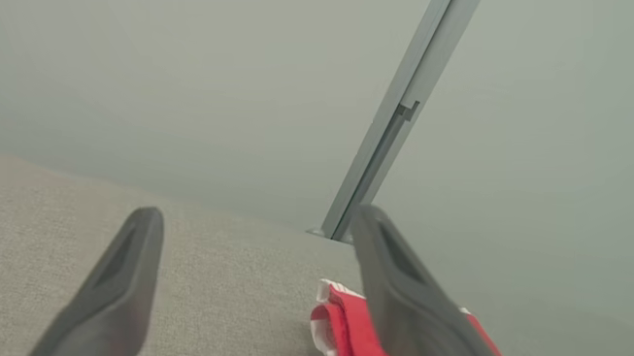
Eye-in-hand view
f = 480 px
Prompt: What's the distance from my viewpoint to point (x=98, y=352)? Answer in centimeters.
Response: about 6.7 cm

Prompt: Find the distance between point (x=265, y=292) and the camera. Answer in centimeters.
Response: about 35.6 cm

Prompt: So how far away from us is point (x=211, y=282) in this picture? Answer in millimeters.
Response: about 340 mm

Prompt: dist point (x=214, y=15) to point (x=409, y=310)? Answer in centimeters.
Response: about 62.4 cm

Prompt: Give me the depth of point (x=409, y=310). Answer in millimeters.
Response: about 77 mm

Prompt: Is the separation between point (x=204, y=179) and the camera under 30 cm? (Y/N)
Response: N

